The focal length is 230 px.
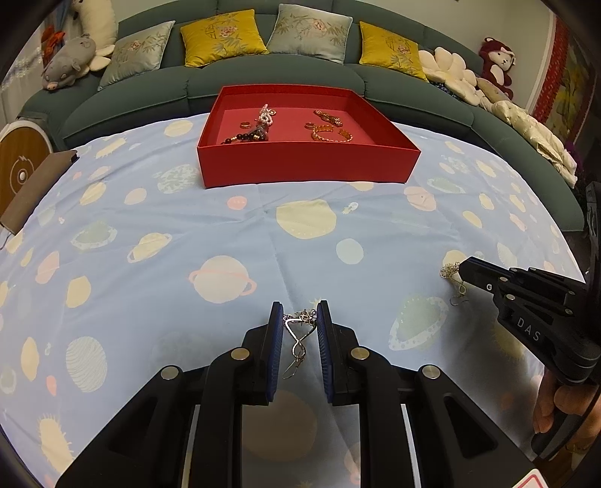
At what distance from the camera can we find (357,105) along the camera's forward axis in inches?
13.61

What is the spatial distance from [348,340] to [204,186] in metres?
0.210

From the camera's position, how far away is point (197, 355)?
5.12 inches

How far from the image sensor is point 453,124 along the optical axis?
0.862 meters

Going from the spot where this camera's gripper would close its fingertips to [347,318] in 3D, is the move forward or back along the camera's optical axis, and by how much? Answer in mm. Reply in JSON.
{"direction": "forward", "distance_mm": 26}

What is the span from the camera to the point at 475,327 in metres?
0.157

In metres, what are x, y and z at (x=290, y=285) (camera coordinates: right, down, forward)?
(-0.008, 0.024, 0.168)

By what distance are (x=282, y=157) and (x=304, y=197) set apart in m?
0.045

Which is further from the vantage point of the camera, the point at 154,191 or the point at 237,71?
the point at 237,71

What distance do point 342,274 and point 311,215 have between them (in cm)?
6.5

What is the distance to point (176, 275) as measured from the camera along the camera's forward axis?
16.2cm

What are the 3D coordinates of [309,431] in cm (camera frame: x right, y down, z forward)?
(0.5, 10.8, 10.9)

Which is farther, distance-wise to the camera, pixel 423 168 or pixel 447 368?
pixel 423 168

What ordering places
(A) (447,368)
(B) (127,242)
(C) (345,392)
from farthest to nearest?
(B) (127,242), (A) (447,368), (C) (345,392)

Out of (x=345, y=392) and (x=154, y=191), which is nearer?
(x=345, y=392)

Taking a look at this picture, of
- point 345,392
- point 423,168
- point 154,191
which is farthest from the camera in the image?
point 423,168

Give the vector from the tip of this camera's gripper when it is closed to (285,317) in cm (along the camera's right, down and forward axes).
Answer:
(-1.0, 0.9, 2.1)

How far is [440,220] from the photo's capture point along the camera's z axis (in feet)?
0.759

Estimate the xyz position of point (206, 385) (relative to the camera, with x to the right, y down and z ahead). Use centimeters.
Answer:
(-3.0, 4.2, 6.1)

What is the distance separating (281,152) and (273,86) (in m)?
0.235

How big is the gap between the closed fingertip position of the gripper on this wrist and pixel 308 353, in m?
0.032

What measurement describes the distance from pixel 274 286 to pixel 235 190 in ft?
0.372

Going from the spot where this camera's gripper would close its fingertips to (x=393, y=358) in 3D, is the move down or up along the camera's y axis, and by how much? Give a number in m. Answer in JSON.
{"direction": "down", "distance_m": 0.039}

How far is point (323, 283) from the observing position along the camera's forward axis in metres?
0.172

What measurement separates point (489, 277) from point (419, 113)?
1.015 meters

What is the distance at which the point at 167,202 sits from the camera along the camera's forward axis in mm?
206

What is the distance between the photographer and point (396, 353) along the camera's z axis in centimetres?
14.3
